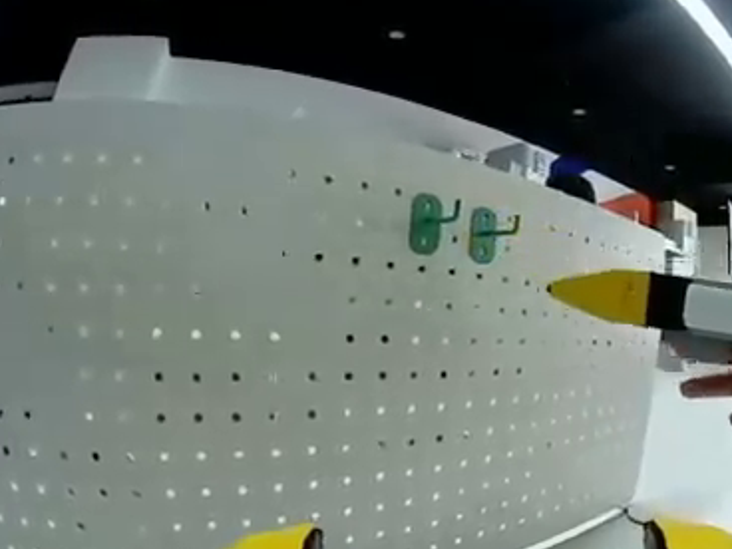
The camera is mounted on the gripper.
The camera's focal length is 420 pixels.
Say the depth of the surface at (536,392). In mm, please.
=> Approx. 344 mm.
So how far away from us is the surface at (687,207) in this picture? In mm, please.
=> Approx. 3985 mm.
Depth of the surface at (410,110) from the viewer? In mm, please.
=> Approx. 3043 mm.
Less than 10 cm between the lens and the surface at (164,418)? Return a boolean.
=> False
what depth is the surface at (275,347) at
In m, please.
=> Approx. 0.264 m.
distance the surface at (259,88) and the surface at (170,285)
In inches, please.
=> Approx. 111.2 in.
